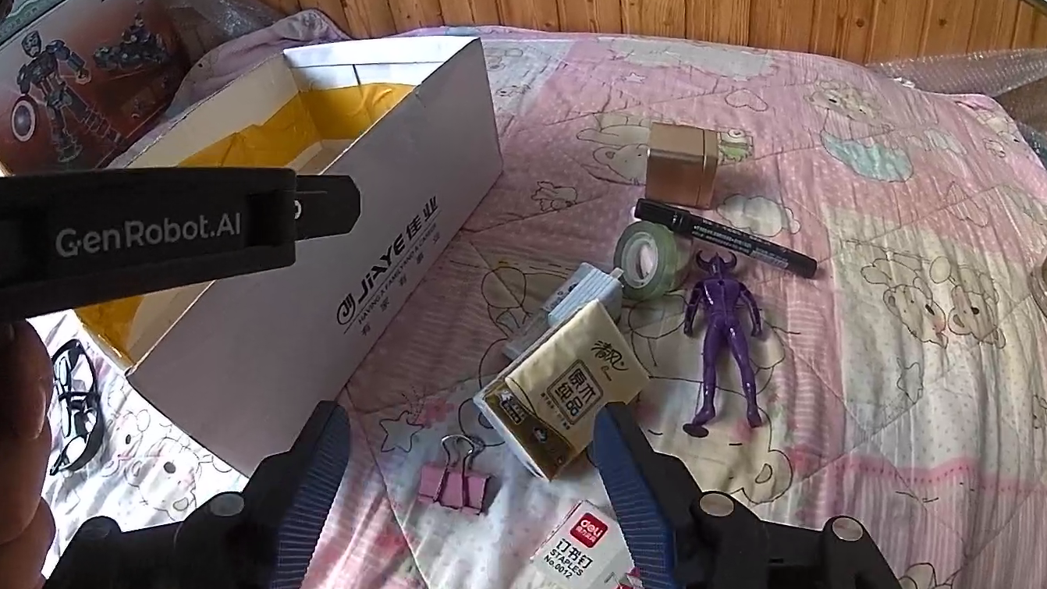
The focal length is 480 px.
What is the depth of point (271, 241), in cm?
8.2
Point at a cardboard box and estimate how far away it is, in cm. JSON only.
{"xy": [235, 360], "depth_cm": 19.9}
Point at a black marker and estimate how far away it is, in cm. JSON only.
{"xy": [681, 222], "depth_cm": 27.3}
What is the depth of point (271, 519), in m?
0.073
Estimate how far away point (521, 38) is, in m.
0.616
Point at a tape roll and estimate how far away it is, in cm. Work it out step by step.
Location: (651, 257)
Edge pixels: (634, 300), (663, 225)
Apparent size = sqrt((663 - 634)**2 + (300 - 225)**2) = 80 px
Physical size ~ 4.8 cm
Depth = focal length * physical size / apparent size = 480 * 4.8 / 80 = 28.8 cm
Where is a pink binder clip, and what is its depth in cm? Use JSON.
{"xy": [456, 486], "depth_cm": 21.8}
